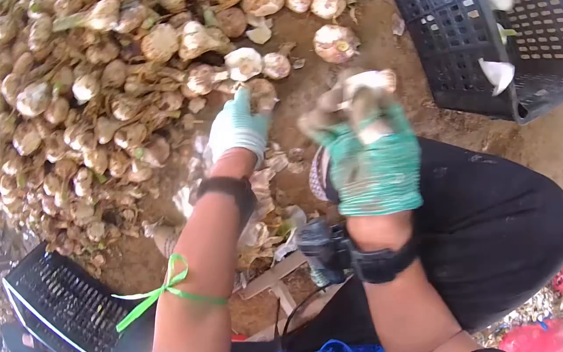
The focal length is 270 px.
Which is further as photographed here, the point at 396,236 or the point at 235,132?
the point at 235,132

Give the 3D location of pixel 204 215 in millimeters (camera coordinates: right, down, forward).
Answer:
(-80, 40, 268)

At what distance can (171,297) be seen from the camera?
8.40 inches

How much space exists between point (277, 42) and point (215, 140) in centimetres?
22.2

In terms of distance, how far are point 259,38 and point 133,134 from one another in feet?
0.86

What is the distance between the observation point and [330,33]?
1.274 feet

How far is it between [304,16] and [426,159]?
1.068 ft

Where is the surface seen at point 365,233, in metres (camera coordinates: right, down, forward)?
(0.067, 0.047, 0.206)

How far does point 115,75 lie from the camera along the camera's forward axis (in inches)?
13.06

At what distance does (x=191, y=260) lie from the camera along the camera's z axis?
0.24 metres

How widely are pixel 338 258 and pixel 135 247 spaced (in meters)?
0.55

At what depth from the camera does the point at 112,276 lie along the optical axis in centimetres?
60.9

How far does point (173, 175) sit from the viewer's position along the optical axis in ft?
1.67

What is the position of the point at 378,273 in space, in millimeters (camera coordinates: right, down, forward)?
(78, 79, 198)

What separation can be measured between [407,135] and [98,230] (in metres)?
0.60

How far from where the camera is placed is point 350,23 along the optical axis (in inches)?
16.47

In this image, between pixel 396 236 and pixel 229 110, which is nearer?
pixel 396 236

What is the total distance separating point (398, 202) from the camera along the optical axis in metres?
0.18

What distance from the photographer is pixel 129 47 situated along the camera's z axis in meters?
0.33

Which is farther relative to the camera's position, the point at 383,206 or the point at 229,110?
the point at 229,110

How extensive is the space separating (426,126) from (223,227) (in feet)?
1.44
